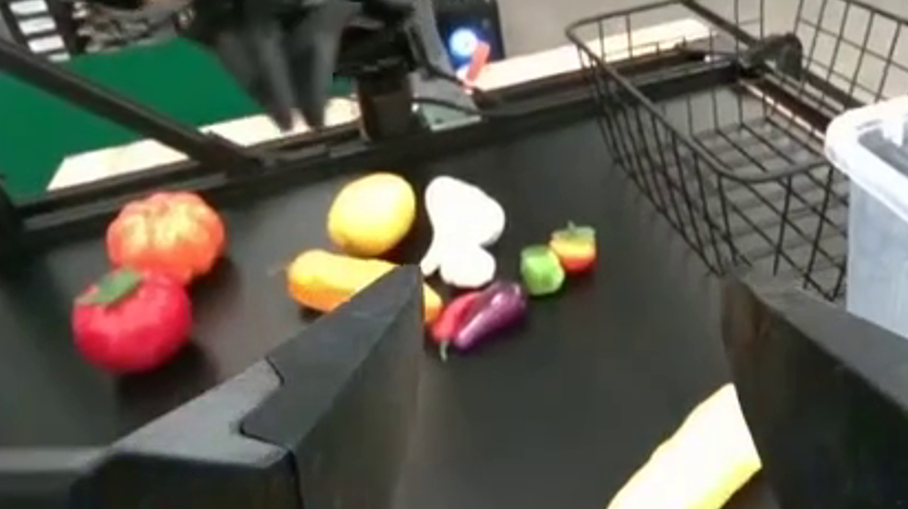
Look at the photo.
The red tomato located at 133,316: left or right of the hand? -> left
What's the approach distance from the fingertips to the red tomato located at 133,316? Roughly is fine. -> 29 centimetres
